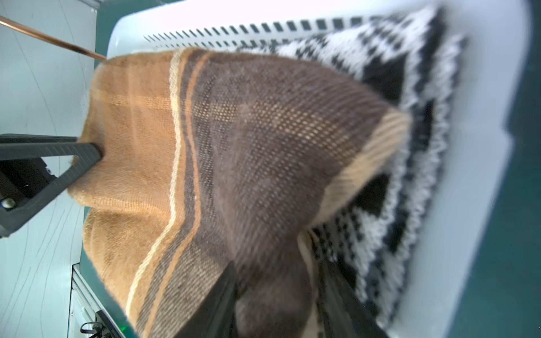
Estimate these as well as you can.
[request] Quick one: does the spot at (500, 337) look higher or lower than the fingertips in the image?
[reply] lower
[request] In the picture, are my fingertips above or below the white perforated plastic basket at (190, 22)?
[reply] below
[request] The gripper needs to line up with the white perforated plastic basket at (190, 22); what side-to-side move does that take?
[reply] 74 millimeters to the left
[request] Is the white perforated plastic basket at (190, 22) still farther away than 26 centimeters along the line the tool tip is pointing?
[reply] no
